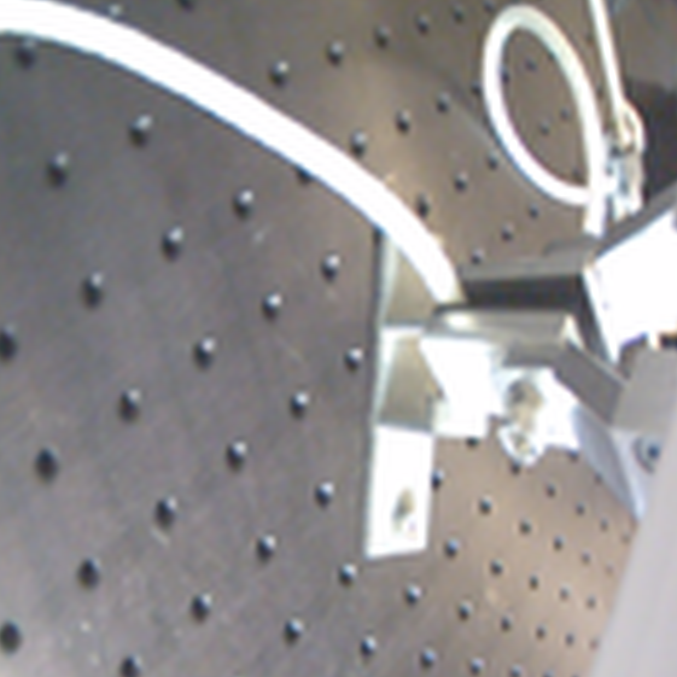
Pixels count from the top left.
Seen from the camera, point [67, 107] lies at a depth of fourteen centimetres.
The camera is separated from point [592, 615] by thirty-two centimetres.
The real-world distance between point [253, 318] and point [294, 545] is approximately six centimetres.
From where the picture was taken, point [148, 633] is about sixteen centimetres away.
Point [253, 318] lies at roughly eighteen centimetres from the camera.
The estimated depth of point [318, 423] from the camera is twenty centimetres.
Weighing point [107, 271] against point [294, 545] for camera distance, the nearer is point [107, 271].
Point [107, 271] lies at a distance from point [148, 633] of about eight centimetres.
